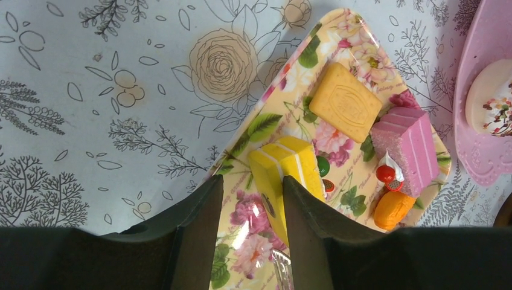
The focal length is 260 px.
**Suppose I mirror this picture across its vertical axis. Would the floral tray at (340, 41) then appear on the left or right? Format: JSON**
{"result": "left"}

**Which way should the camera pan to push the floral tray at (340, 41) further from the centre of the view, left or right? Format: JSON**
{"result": "left"}

